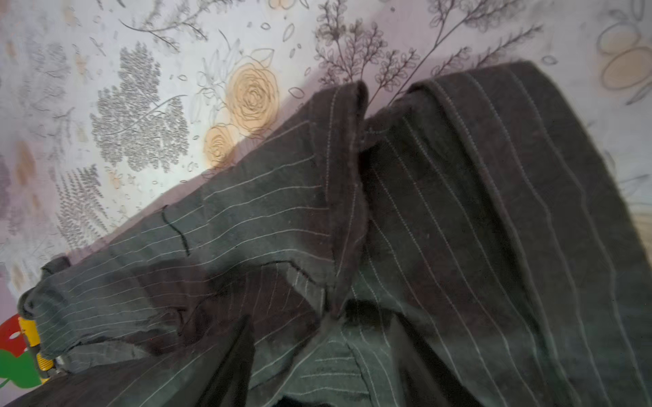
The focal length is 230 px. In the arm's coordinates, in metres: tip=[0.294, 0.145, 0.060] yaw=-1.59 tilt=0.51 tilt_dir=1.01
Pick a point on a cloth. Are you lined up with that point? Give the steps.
Cloth: pixel (445, 212)
Where the gripper would land: (346, 284)
Error right in the image ~ 0.043 m
Error up in the image ~ 0.042 m
Image right, in the arm's axes = (cos(yaw), sin(yaw)) = (cos(-1.59), sin(-1.59)) = (-0.019, -1.000)
Image up, in the arm's axes = (-sin(yaw), cos(yaw)) = (1.000, -0.019)
Move = error right * image right + error up * image up = 0.043 * (-0.019, -1.000) + 0.042 * (1.000, -0.019) = (0.041, -0.044) m
Goal = tip + move = (0.294, 0.145) + (0.041, -0.044) = (0.335, 0.101) m
Distance to move = sqrt(0.041**2 + (-0.044)**2) = 0.060 m
Lined up (within 0.02 m)? 0.060 >= 0.02, so no
